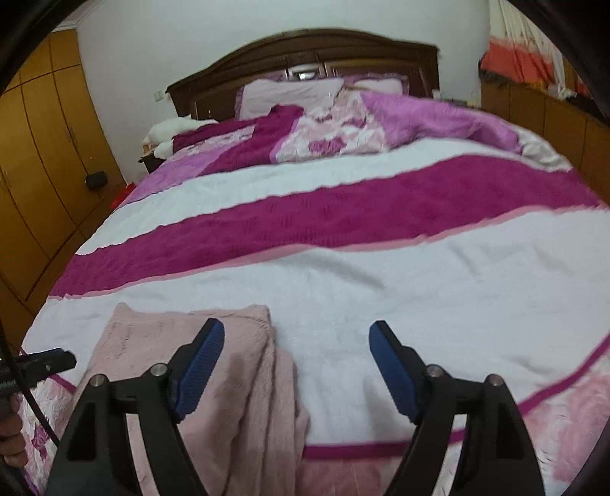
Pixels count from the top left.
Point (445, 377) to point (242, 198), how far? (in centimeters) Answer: Looks like 45.0cm.
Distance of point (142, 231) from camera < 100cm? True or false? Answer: true
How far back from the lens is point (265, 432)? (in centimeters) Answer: 11.8cm from the camera.
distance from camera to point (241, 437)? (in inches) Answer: 4.4in, roughly.
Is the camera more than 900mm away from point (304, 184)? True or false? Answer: false
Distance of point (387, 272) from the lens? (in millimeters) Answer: Point (387, 272) sits about 222mm away.
